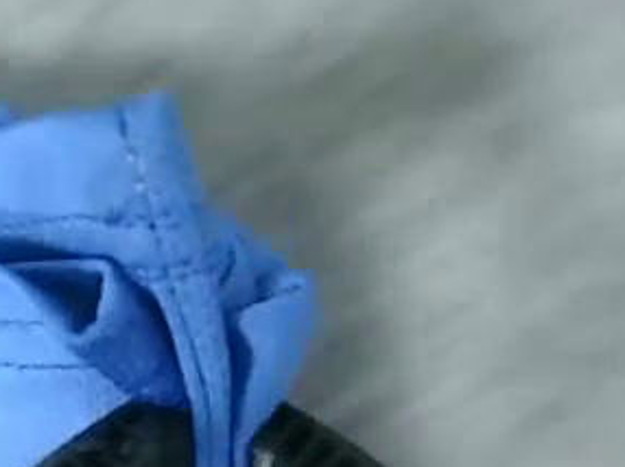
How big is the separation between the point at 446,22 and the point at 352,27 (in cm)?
1.4

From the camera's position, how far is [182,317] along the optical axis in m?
0.13

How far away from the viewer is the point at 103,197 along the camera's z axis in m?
0.14

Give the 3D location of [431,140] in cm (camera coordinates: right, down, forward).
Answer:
(1.8, -1.4, 15.3)

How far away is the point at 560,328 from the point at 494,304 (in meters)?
0.01

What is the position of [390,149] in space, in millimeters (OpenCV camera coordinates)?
(12, -13, 154)

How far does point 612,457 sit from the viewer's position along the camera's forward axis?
15.8cm

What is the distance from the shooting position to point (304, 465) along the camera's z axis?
11.9 centimetres

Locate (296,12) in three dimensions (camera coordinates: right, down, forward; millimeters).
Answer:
(-3, -33, 152)

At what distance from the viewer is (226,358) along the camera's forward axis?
0.13 m

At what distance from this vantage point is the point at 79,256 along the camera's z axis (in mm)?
146

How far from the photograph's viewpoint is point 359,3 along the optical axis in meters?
0.15

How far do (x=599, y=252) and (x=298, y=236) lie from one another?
46mm

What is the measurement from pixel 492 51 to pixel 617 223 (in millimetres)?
32

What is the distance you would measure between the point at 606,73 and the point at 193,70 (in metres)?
0.06

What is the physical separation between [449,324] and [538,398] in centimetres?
1.9

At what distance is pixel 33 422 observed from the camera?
6.03 inches

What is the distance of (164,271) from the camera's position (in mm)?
136
